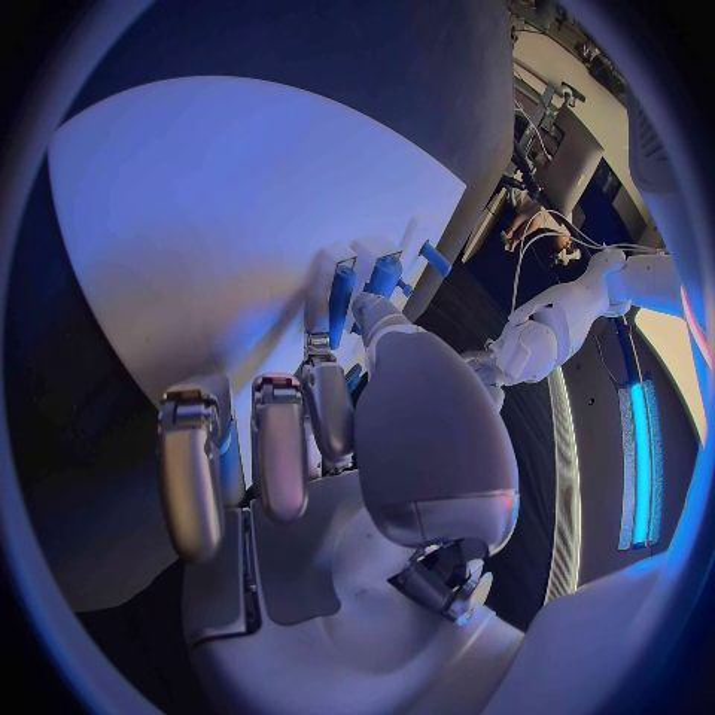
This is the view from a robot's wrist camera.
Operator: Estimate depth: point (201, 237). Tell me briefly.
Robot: In camera coordinates, point (201, 237) has a depth of 2.2 inches.
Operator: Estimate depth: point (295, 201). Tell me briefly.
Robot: In camera coordinates, point (295, 201) has a depth of 3.1 inches.
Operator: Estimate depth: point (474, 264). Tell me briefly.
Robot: In camera coordinates, point (474, 264) has a depth of 77.8 inches.
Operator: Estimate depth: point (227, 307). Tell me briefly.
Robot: In camera coordinates, point (227, 307) has a depth of 3.3 inches.
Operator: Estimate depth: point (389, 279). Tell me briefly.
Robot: In camera coordinates, point (389, 279) has a depth of 5.4 inches.
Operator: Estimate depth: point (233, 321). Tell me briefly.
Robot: In camera coordinates, point (233, 321) has a depth of 3.6 inches.
